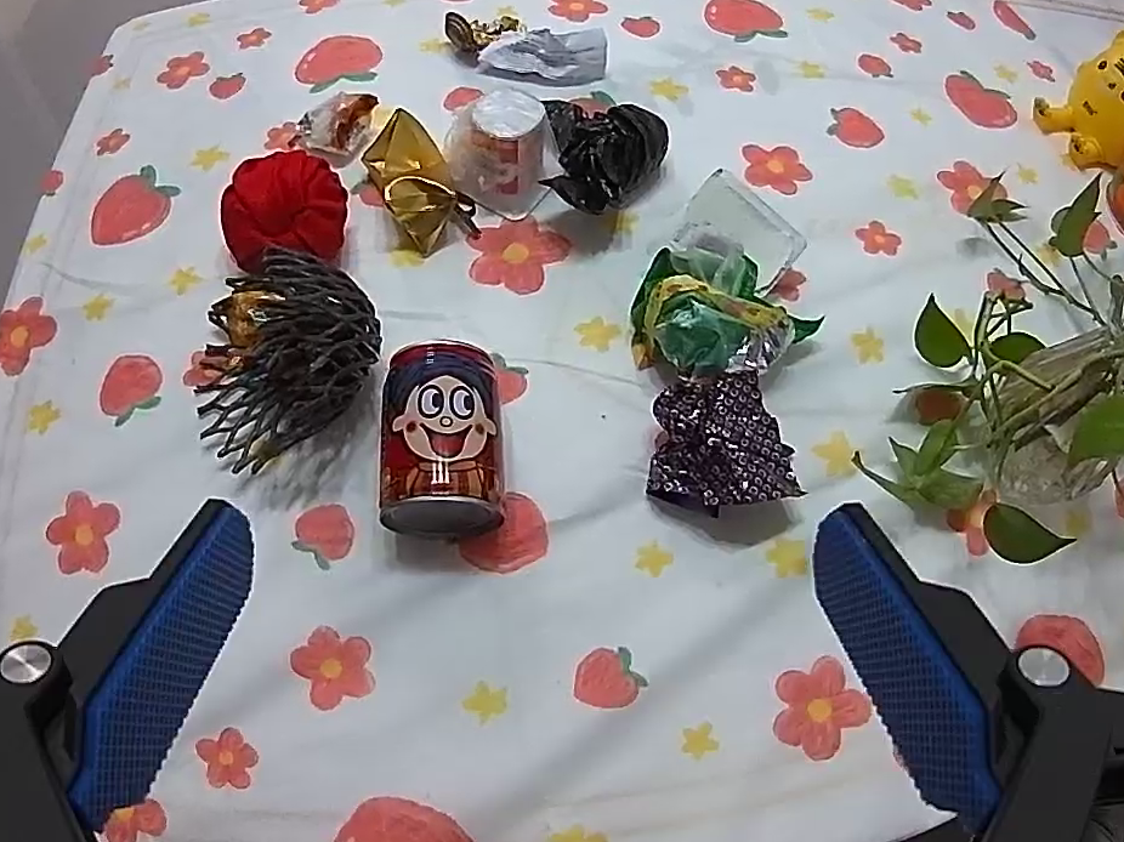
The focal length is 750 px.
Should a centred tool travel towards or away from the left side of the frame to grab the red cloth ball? towards
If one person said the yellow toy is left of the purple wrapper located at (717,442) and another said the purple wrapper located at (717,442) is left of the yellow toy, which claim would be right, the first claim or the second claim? the second claim
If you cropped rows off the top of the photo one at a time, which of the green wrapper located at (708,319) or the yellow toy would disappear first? the yellow toy
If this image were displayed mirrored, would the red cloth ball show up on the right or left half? right
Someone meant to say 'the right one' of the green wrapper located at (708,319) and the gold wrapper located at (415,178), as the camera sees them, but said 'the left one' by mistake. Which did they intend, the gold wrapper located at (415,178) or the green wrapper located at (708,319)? the green wrapper
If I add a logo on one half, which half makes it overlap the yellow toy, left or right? right
